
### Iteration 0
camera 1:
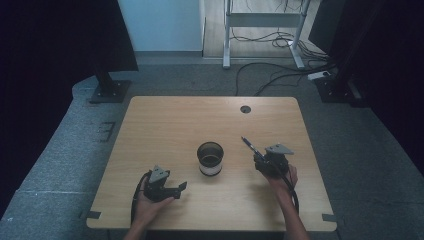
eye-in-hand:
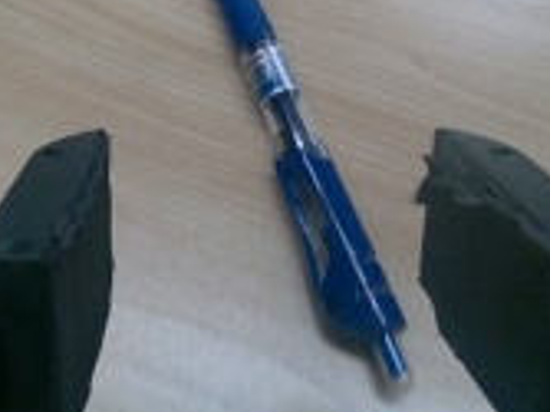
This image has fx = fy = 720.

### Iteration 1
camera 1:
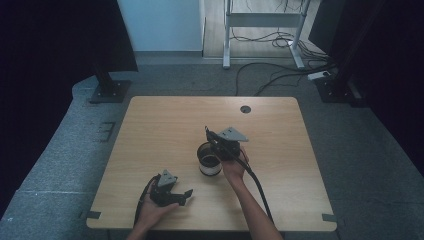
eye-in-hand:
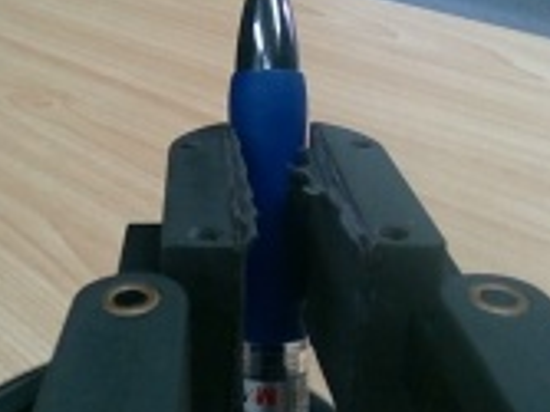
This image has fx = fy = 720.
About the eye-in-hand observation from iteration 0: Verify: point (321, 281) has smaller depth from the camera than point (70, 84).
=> Yes
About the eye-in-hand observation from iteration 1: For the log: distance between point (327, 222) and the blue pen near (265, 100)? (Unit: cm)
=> 2.5 centimeters
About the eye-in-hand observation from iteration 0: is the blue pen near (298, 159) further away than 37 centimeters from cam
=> No
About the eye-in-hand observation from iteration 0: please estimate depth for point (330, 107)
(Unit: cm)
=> 19.8 centimeters
